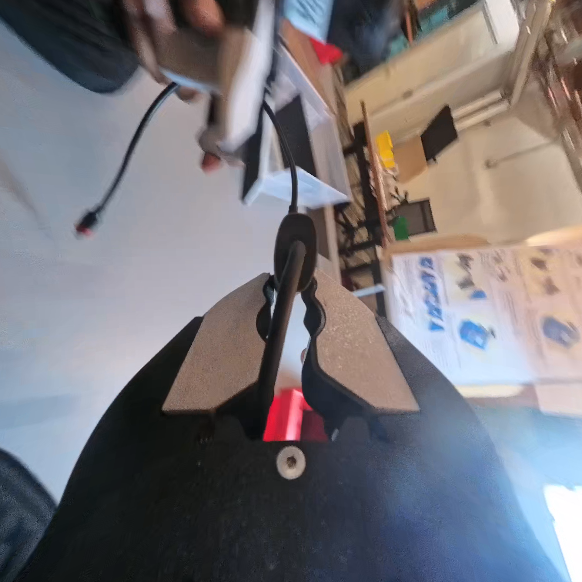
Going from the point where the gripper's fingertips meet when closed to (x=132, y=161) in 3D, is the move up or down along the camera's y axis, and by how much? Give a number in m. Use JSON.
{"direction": "up", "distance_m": 0.125}

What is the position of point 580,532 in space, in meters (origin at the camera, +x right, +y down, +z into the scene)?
(0.498, 0.416, 0.421)

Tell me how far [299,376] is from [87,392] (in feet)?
1.067

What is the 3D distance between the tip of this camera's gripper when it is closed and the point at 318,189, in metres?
0.388

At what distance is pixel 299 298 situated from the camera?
50.6 cm

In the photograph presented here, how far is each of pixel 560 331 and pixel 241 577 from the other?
2.308ft

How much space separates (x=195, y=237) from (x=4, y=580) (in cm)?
28.4

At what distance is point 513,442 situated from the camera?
53.5 centimetres

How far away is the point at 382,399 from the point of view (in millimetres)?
66

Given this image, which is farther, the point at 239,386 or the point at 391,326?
the point at 391,326

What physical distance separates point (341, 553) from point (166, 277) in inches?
10.64

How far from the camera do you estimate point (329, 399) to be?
6.9 centimetres

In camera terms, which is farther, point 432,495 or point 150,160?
point 150,160

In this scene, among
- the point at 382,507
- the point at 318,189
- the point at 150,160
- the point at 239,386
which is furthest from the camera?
the point at 318,189

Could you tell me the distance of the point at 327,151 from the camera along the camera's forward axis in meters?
0.603

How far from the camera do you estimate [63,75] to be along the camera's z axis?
213mm

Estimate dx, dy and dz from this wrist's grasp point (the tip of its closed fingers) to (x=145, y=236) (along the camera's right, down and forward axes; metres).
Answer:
(-0.149, -0.047, 0.106)

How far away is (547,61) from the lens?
343.9 centimetres

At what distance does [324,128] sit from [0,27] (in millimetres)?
549

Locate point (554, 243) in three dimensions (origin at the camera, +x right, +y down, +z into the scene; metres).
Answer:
(0.571, -0.102, 0.528)

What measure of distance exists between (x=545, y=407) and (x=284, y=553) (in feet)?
3.627

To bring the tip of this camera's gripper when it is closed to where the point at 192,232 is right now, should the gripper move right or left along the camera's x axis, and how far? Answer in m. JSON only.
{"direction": "left", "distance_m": 0.122}

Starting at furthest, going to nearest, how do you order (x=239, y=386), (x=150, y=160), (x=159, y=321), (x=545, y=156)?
1. (x=545, y=156)
2. (x=150, y=160)
3. (x=159, y=321)
4. (x=239, y=386)

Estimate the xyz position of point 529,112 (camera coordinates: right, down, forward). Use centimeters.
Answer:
(378.3, -284.0, 387.4)

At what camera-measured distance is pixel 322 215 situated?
706 mm

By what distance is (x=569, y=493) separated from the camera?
0.443 metres

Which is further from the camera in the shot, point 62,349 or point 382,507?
point 62,349
